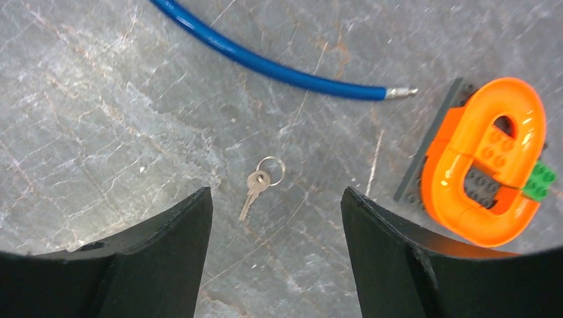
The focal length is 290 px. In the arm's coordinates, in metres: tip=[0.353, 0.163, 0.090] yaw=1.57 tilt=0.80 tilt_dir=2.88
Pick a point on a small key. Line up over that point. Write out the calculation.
Small key: at (257, 187)
Spot straight below the gripper: (251, 169)
Gap right in the picture ≈ 0.005 m
Gap up in the picture ≈ -0.014 m
Picture right, in the arm's axes = (cos(yaw), sin(yaw)) = (cos(1.57), sin(1.57)) = (0.001, 1.000)
Picture up, in the arm's axes = (-sin(yaw), cos(yaw)) = (-1.000, 0.001)
Move = gap right * picture right + gap up * picture up = 0.005 * (0.001, 1.000) + (-0.014) * (-1.000, 0.001) = (0.014, 0.005) m
New position = tip + move = (0.353, 0.163) + (0.014, 0.005) = (0.367, 0.168) m
Length of the move = sqrt(0.014^2 + 0.005^2) = 0.015 m
Lined up before the move (within 0.02 m)? 0.015 < 0.02, so yes
